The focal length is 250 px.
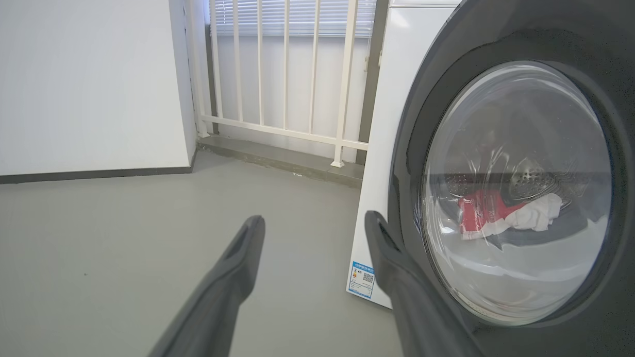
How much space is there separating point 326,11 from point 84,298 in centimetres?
128.4

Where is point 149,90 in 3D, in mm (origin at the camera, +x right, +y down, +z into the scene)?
(-844, -442, 1245)

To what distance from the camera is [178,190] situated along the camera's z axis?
120.7cm

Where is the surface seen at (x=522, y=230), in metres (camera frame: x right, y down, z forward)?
(0.400, 0.101, 0.481)

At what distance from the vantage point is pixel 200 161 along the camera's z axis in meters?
1.556

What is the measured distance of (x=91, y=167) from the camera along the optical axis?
1.328 m

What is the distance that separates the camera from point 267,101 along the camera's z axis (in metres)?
1.370

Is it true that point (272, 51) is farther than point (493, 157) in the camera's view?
Yes

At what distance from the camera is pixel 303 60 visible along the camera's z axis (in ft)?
3.916

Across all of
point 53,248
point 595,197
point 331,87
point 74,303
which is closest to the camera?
point 595,197

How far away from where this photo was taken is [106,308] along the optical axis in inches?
24.47

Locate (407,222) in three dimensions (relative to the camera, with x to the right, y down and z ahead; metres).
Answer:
(0.177, 0.087, 0.502)

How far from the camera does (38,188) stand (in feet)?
3.839

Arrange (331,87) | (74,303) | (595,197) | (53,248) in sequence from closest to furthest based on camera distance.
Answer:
(595,197) < (74,303) < (53,248) < (331,87)

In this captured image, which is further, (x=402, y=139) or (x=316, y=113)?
(x=316, y=113)

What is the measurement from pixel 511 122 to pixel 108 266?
3.591ft

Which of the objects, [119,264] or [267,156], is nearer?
[119,264]

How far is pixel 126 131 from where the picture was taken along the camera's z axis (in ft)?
4.258

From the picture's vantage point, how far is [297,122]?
134.7 centimetres

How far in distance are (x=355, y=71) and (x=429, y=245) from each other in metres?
0.890

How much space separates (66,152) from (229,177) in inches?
33.31

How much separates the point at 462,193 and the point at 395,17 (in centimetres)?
35.9

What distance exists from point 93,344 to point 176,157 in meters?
1.029
